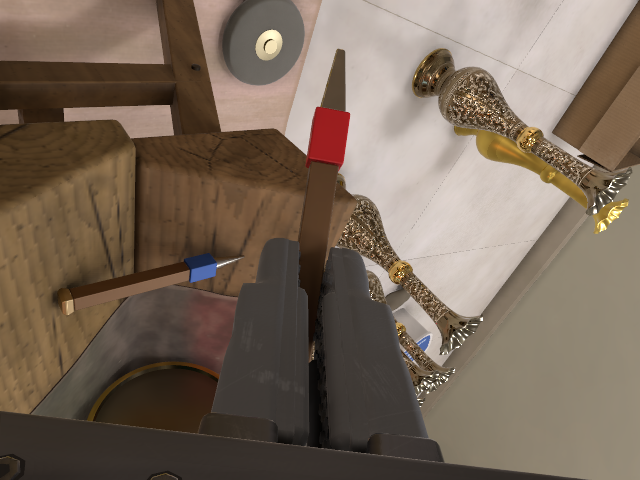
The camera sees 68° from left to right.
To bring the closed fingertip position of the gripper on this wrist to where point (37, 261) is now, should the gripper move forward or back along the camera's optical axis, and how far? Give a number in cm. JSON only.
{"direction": "forward", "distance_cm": 8.4}

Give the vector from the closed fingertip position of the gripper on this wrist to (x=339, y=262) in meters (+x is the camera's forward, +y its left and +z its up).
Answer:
(-0.015, -0.010, 0.007)

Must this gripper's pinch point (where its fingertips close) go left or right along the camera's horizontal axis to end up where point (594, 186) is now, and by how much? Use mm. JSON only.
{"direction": "right", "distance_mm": 396}

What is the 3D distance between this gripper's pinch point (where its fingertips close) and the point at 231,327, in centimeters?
22.9

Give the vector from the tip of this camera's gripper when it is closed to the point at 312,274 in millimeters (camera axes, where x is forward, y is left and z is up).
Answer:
(-3, -2, 3)

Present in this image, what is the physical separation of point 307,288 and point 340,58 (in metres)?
0.079

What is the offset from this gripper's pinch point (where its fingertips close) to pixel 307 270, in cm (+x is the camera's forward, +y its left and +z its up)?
(-0.3, 0.0, 0.4)

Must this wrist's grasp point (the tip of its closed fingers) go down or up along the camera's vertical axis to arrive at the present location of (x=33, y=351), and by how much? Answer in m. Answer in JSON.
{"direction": "down", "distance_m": 0.047}

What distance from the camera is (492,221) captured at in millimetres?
1600

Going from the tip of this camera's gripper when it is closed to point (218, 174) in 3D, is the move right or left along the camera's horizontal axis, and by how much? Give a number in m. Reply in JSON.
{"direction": "left", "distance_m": 0.058}

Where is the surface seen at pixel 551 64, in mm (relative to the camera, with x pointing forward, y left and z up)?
(1128, -546, 414)

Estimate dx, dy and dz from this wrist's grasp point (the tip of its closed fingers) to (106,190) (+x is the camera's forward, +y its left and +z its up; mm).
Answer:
(110, 113, 41)

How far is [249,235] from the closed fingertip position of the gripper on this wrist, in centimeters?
17.2

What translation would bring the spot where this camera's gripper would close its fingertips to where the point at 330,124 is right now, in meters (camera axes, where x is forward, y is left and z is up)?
(0.003, -0.008, 0.051)

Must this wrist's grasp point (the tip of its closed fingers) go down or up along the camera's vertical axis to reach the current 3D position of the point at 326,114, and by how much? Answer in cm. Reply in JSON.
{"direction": "up", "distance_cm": 5.4}

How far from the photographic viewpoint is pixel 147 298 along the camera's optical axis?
0.337 m

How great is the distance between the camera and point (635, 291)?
6.002 ft

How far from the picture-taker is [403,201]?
115.0cm

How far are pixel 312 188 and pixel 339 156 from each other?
14 mm
